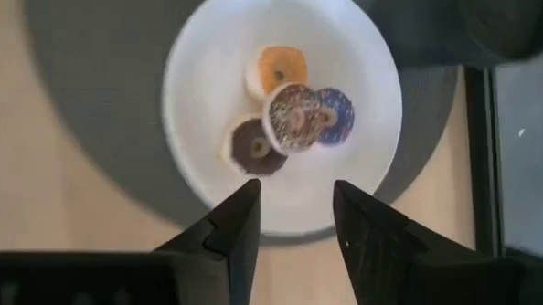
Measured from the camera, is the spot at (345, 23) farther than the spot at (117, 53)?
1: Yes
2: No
1: Yes
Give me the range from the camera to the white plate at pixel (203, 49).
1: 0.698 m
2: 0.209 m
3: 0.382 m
2: 0.209 m
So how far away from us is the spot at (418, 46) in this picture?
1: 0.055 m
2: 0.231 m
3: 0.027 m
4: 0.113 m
2: 0.231 m
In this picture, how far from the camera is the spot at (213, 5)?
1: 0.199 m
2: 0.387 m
1: 0.199 m
